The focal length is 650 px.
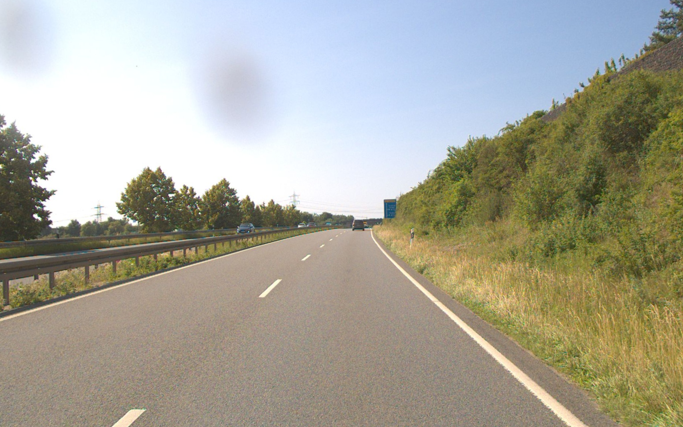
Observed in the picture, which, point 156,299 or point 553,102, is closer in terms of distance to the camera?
point 156,299

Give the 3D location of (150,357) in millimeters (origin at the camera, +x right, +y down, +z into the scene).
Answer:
(-2168, 1560, 7383)

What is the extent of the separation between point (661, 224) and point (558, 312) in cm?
590

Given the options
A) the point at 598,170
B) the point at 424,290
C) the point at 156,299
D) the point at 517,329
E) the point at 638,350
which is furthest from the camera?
the point at 598,170

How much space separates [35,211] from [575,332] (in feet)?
131

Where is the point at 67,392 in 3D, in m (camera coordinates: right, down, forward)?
(-2.46, 1.53, 5.85)

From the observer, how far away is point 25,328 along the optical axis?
9446 mm

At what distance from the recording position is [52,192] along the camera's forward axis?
41336mm

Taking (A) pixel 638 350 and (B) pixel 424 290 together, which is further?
(B) pixel 424 290

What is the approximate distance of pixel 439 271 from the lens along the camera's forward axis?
17.2 meters

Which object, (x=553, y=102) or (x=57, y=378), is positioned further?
(x=553, y=102)

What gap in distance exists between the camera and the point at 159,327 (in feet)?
31.0

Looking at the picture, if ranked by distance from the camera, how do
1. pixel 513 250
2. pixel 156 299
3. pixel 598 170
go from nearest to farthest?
1. pixel 156 299
2. pixel 598 170
3. pixel 513 250

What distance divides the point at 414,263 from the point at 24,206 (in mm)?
27383

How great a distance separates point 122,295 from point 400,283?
21.8ft

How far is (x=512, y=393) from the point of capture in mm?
6108

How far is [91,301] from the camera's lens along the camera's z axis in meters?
12.5

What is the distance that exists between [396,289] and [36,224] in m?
31.2

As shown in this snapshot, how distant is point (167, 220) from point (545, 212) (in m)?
53.2

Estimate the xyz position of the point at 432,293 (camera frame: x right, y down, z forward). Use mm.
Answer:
(1998, 1657, 14088)

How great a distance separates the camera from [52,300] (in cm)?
1274

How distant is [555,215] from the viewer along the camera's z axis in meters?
21.6

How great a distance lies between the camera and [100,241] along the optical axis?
148ft
